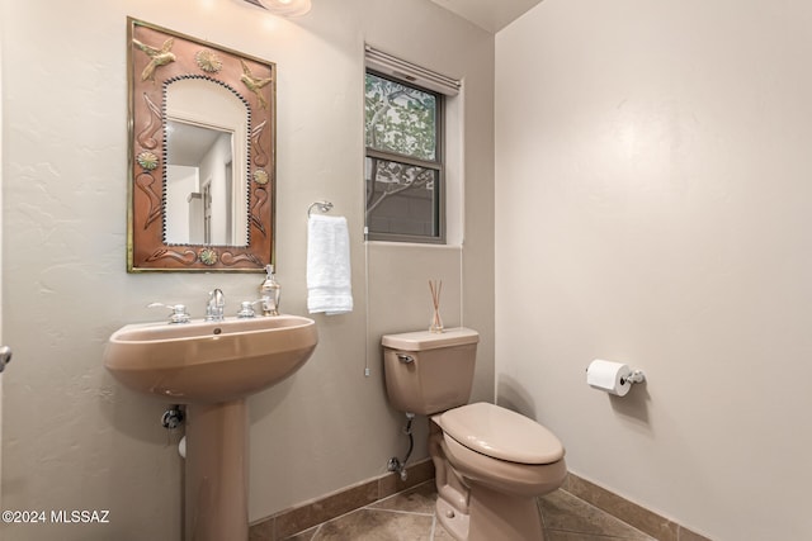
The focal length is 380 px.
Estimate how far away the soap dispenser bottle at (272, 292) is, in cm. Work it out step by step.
Endpoints: (271, 264), (271, 315)
True size ≈ 19.1 cm
Apparent size = 315 - 264 = 51 px
Depth = focal length * true size / apparent size = 380 * 19.1 / 51 = 142.3 cm
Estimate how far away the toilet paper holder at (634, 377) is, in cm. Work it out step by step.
Endpoints: (620, 379), (645, 377)
True size ≈ 10.1 cm
Apparent size = sqrt((645 - 620)^2 + (379 - 377)^2) = 25 px
Depth = focal length * true size / apparent size = 380 * 10.1 / 25 = 153.5 cm
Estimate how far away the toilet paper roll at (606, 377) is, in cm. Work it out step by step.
Endpoints: (586, 383), (632, 383)
True size ≈ 17.9 cm
Apparent size = 632 - 586 = 46 px
Depth = focal length * true size / apparent size = 380 * 17.9 / 46 = 147.9 cm
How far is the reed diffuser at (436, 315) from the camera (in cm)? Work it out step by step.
Endpoints: (434, 280), (436, 332)
True size ≈ 25.9 cm
Apparent size = sqrt((436 - 434)^2 + (332 - 280)^2) = 52 px
Depth = focal length * true size / apparent size = 380 * 25.9 / 52 = 189.3 cm
